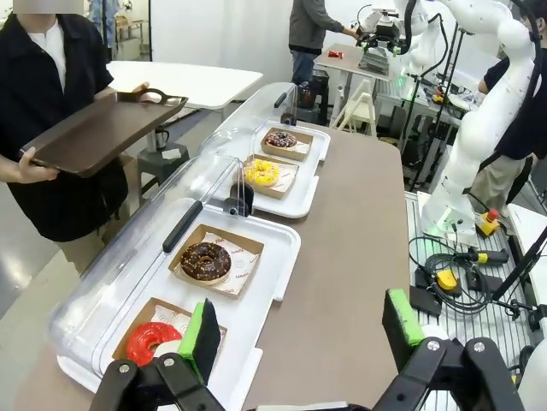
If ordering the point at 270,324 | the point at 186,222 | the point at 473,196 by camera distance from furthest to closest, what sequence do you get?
1. the point at 473,196
2. the point at 270,324
3. the point at 186,222

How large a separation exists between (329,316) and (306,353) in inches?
3.41

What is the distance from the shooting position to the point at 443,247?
2.934ft

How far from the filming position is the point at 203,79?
1449 millimetres

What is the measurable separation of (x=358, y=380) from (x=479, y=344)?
0.42m

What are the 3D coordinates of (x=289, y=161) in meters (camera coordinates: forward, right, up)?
(0.891, 0.048, 0.140)

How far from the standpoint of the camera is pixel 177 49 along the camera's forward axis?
2595 mm

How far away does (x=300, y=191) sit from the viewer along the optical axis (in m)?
0.78

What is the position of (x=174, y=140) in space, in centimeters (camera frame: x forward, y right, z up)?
(260.7, -86.5, 61.0)

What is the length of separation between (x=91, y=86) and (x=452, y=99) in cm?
234.9

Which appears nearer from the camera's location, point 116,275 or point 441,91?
point 116,275

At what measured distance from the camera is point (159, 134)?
1739 millimetres

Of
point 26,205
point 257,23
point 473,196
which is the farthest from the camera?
point 257,23

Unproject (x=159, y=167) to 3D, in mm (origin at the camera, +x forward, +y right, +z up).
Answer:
(1728, -664, 249)

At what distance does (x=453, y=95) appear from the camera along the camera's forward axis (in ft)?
6.76

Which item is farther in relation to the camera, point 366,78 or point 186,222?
point 366,78

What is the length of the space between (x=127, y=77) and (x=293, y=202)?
52.16 inches

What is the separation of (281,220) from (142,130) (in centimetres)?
37.0

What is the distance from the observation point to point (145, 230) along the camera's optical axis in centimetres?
41.3

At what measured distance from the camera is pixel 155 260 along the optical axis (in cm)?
35.0

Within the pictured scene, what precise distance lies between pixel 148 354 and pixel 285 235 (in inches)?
14.04

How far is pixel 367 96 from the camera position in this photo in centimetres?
168.8

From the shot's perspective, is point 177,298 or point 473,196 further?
point 473,196
